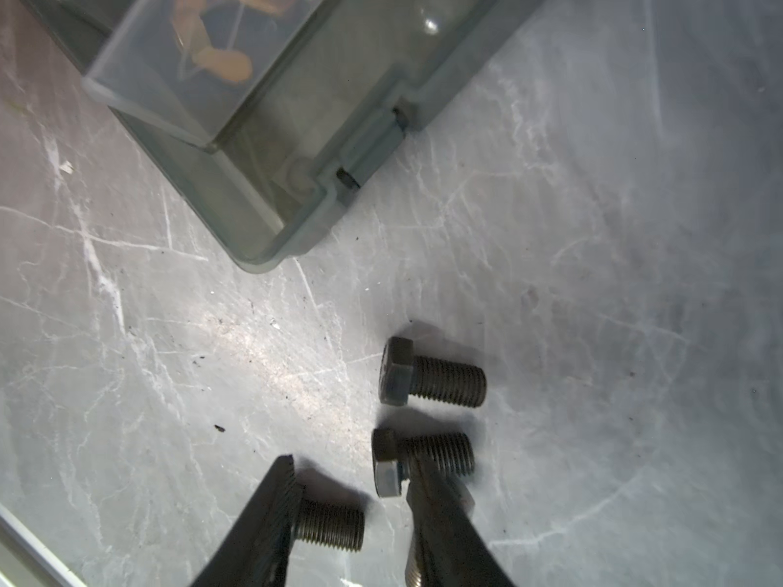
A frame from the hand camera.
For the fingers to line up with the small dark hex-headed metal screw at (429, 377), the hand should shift 3 cm right.
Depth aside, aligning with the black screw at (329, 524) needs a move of 1 cm left and 7 cm down.
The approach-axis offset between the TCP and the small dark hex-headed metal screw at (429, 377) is 4 cm.
